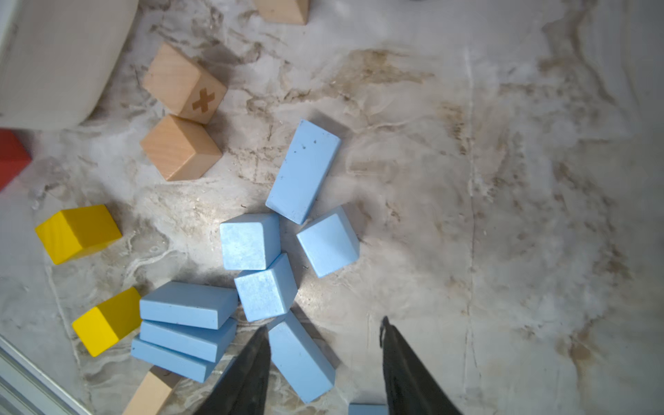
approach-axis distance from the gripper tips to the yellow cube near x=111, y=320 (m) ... 0.055
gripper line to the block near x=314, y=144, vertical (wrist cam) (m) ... up by 0.053
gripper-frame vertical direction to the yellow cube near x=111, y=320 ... down
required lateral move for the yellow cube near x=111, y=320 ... left
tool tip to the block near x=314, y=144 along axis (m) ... 0.089
